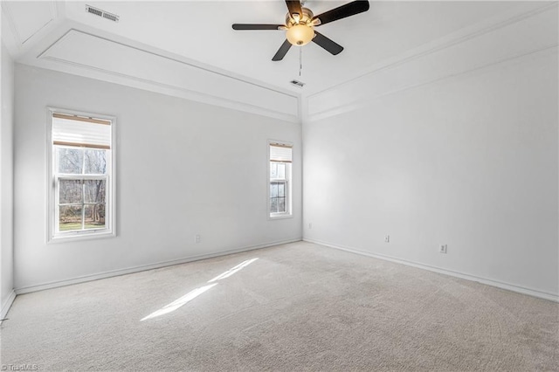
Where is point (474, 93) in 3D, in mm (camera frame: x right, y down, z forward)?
(2568, -1224, 3504)

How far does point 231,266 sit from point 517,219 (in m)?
3.79

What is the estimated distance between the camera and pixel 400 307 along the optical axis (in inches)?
108

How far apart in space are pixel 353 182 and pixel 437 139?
1569 mm

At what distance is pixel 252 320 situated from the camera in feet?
8.13

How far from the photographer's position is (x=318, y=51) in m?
3.81

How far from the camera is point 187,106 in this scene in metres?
4.36

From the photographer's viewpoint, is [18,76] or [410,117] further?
[410,117]

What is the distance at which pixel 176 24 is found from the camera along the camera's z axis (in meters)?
3.17

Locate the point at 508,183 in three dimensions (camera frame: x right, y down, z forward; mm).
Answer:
(2781, -26, 3230)

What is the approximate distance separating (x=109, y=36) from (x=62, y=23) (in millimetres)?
463

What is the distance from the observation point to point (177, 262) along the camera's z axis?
167 inches

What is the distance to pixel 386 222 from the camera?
4.49 m

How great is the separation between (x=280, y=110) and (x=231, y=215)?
2391 mm

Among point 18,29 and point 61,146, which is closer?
point 18,29

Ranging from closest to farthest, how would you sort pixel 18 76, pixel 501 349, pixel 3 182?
pixel 501 349 < pixel 3 182 < pixel 18 76

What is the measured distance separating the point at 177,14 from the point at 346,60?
243 cm

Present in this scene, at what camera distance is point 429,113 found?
13.0 ft

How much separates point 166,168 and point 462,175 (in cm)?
427

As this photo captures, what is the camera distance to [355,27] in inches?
127

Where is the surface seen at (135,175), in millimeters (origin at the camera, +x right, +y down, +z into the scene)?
(-2080, -145, 3855)

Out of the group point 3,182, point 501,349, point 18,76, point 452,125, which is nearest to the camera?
point 501,349
